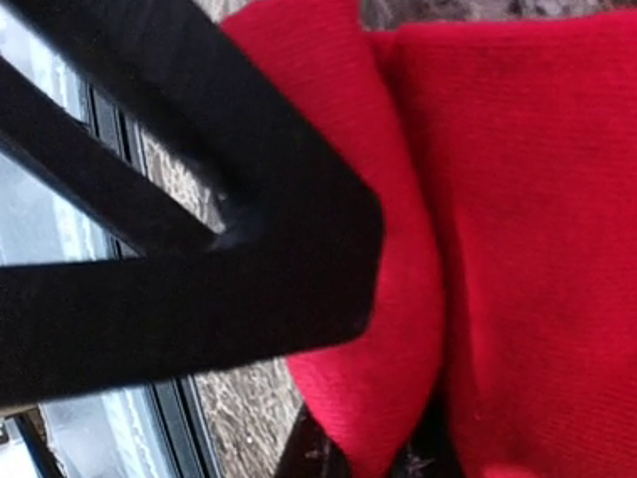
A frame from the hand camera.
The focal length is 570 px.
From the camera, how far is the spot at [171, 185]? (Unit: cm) around 15.1 centimetres
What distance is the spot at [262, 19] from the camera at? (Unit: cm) around 6.3 centimetres
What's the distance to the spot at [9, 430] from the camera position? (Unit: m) around 0.868 metres
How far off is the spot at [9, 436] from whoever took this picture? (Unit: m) around 0.854 metres
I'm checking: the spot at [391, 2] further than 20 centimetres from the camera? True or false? false
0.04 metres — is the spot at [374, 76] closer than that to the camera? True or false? false
